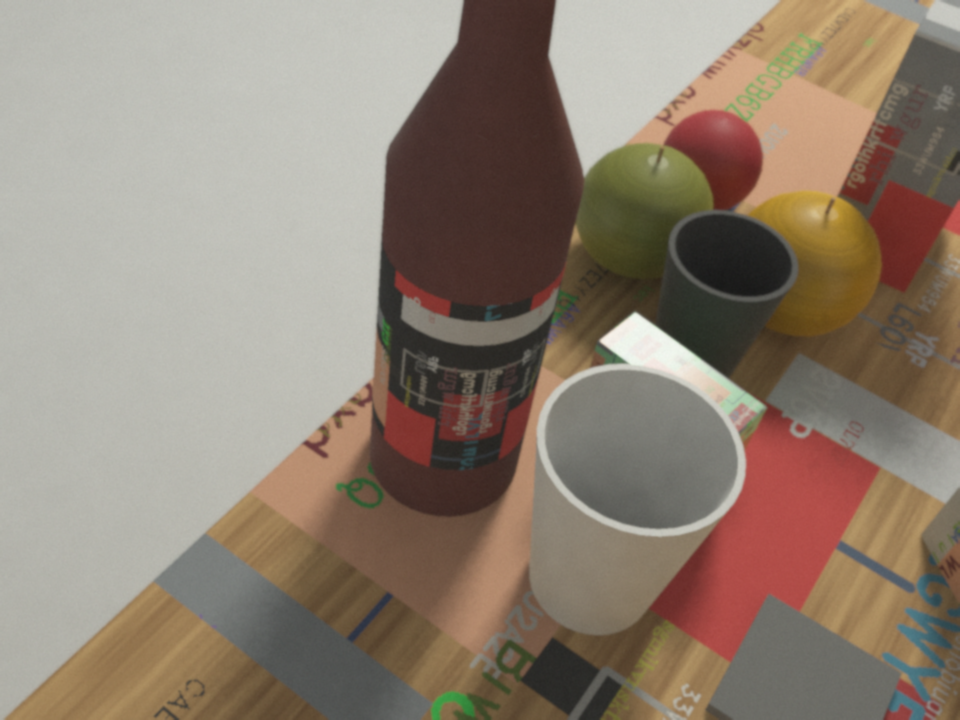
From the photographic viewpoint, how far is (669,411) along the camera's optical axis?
46.1 centimetres

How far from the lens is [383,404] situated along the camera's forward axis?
1.581 ft

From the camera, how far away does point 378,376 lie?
0.48 metres

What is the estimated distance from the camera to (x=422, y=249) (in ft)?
1.29

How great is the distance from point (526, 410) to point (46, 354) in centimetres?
101.6

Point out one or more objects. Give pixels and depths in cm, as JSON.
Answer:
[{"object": "tile", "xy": [800, 673], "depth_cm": 47.9}]

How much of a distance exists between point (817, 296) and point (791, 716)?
0.22 meters

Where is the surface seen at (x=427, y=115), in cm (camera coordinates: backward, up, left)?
(-37.5, 8.6, 1.8)

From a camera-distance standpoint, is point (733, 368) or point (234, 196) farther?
point (234, 196)

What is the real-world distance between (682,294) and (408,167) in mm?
204

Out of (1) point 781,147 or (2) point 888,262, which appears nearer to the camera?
(2) point 888,262

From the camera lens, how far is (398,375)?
45.5cm

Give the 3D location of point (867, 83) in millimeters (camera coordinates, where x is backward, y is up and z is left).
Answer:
(-812, 210, -295)

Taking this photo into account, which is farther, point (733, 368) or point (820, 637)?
point (733, 368)

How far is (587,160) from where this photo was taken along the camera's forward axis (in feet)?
5.59

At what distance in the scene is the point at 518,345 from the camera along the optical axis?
43.4 cm

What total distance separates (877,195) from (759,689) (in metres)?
0.31

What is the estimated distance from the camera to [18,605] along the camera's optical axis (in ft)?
3.66
